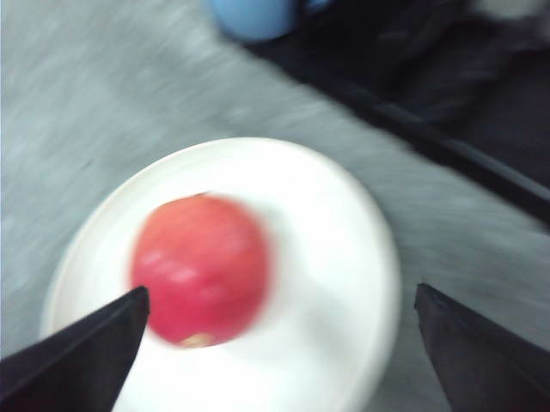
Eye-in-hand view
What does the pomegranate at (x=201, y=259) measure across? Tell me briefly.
The breadth of the pomegranate at (x=201, y=259) is about 0.070 m.

